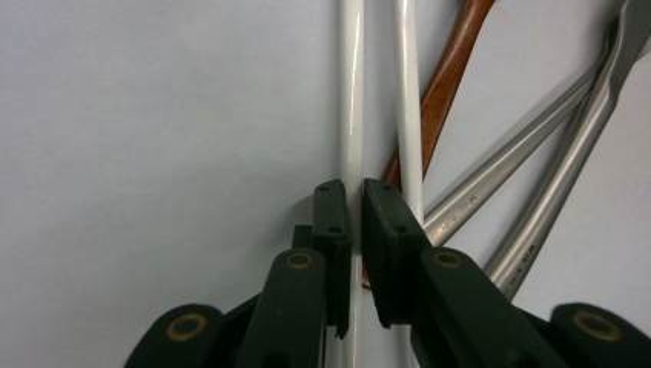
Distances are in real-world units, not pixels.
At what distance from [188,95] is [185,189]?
2.8 centimetres

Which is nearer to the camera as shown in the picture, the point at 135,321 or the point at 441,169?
the point at 135,321

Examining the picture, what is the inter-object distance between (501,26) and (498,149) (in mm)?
48

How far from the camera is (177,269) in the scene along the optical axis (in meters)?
0.10

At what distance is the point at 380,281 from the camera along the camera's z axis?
7.6cm

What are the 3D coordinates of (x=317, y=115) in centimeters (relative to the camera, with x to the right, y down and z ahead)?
(-0.3, -2.3, 10.9)

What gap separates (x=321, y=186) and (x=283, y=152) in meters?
0.02

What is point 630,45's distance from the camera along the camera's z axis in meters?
0.14

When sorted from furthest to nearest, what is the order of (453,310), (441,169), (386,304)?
(441,169)
(386,304)
(453,310)

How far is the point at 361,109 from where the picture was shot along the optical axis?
10.5cm

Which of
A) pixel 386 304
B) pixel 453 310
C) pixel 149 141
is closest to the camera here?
pixel 453 310

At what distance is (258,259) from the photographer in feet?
0.35

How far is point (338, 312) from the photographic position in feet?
0.24

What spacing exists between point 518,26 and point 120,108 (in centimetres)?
14.5

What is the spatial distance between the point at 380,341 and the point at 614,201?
13.3cm

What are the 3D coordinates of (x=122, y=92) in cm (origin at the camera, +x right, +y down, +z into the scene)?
(-5.7, -2.6, 9.2)

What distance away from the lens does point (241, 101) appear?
4.02 inches

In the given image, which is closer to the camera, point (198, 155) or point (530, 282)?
point (198, 155)

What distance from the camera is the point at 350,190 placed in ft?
0.32

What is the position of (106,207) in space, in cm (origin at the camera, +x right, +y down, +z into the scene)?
(-6.1, 0.7, 9.3)

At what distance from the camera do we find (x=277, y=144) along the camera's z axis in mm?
106

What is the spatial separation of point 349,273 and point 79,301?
0.08 metres

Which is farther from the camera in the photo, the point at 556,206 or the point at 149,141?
the point at 556,206
